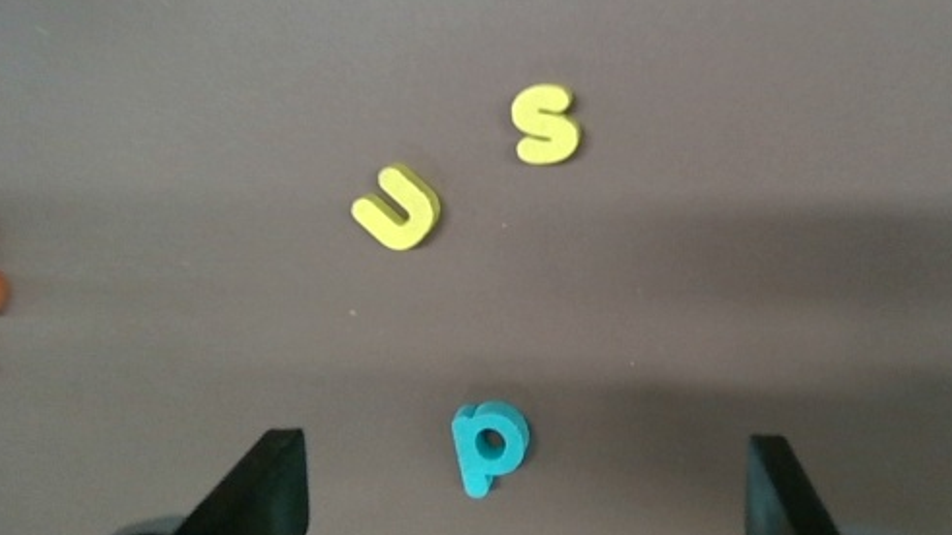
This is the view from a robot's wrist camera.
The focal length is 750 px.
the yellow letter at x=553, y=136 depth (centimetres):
23.7
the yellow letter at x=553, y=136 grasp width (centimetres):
1.8
